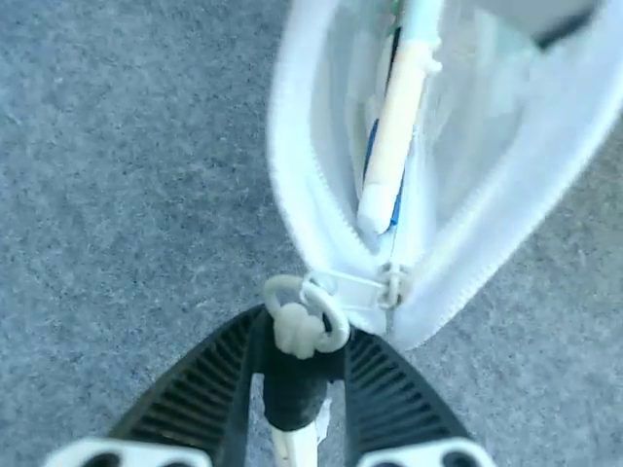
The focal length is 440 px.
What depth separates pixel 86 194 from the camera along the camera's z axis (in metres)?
0.25

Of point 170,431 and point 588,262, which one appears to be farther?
point 588,262

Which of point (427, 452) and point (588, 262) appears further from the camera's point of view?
point (588, 262)

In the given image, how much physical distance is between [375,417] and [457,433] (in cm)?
1.5

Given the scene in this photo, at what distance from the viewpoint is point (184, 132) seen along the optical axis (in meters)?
0.27

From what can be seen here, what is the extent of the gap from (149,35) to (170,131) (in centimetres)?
7.3

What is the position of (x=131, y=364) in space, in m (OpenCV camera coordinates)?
(-0.097, 0.066, 0.223)

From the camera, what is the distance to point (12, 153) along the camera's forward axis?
0.25m

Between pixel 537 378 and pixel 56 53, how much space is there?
0.35 m

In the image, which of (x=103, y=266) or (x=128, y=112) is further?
(x=128, y=112)

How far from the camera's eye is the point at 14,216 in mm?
239

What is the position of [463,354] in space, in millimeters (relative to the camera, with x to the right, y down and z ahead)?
(79, 68, 247)

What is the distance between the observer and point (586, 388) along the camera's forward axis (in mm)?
252

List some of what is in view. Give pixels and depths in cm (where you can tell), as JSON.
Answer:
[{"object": "cream pen", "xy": [394, 127], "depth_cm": 12.6}, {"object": "slider", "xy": [389, 286]}]

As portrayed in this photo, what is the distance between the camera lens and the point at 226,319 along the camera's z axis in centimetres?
23.6

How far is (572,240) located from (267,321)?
0.788ft

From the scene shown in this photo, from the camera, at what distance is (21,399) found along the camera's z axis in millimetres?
211

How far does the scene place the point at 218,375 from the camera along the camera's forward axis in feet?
0.31
